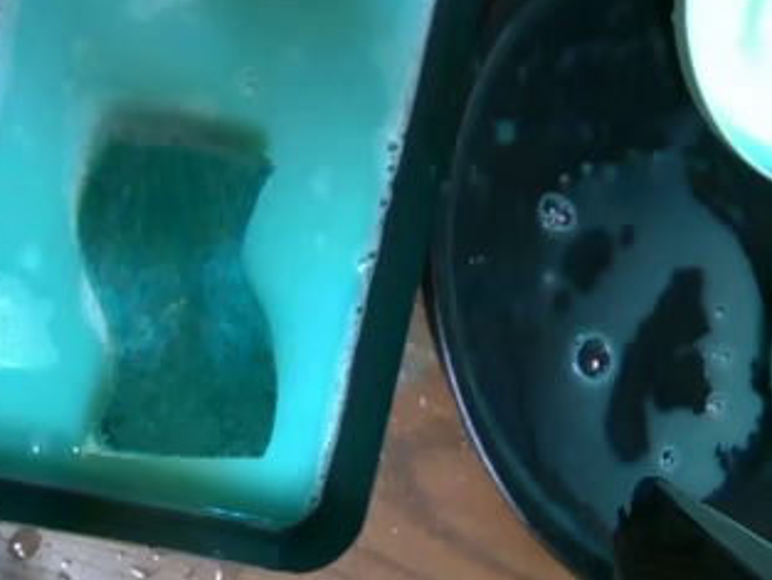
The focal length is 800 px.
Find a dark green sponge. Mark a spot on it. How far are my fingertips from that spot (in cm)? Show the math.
Where the fingertips would meet: at (295, 519), depth ≈ 9.5 cm
Dark green sponge: at (181, 169), depth ≈ 30.2 cm
Ahead = object depth - fingertip depth = 30.2 - 9.5 = 20.7 cm
Right of the fingertips ≈ -4.5 cm
Down from the fingertips ≈ -5.9 cm
Straight-line distance = sqrt(ahead^2 + right^2 + down^2) = sqrt(20.7^2 + (-4.5)^2 + (-5.9)^2) = 22.0 cm
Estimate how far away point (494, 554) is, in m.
0.353
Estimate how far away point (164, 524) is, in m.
0.299
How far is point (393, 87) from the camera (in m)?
0.339
